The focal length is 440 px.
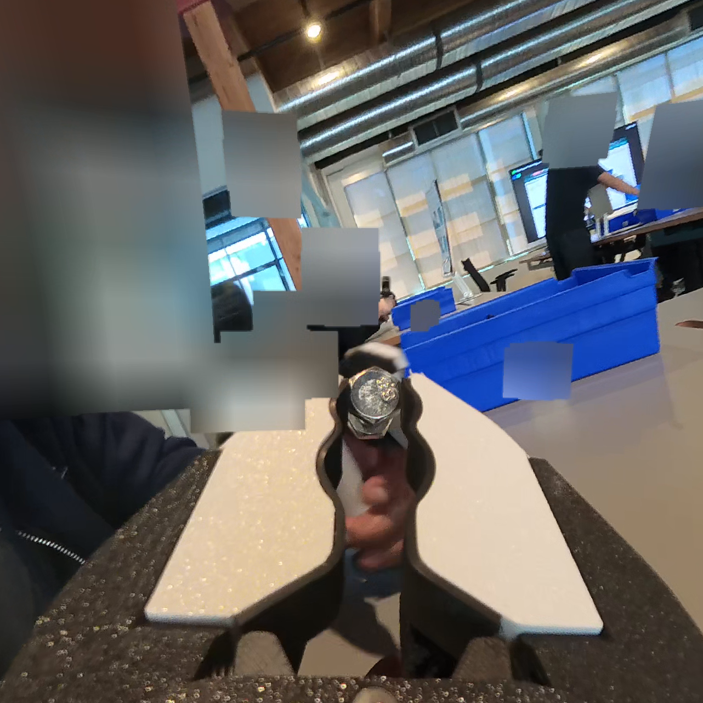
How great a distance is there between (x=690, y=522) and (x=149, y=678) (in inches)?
10.44

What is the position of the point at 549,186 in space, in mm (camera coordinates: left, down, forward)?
(-1193, -958, 2733)

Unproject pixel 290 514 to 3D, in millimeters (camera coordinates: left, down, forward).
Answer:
(11, 30, 77)

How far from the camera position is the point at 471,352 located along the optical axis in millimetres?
479

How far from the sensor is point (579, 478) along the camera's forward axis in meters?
0.29

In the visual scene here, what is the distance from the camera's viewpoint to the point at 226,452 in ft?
0.31

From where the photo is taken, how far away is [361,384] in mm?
140

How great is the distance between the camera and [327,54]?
4656 mm

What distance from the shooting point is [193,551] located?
70 millimetres

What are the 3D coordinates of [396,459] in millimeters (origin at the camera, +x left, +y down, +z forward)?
(-26, 63, 245)

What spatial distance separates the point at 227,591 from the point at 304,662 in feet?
0.67

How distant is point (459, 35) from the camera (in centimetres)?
432.5

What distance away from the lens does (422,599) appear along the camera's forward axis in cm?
6.6

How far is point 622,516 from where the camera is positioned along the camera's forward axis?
23.9cm
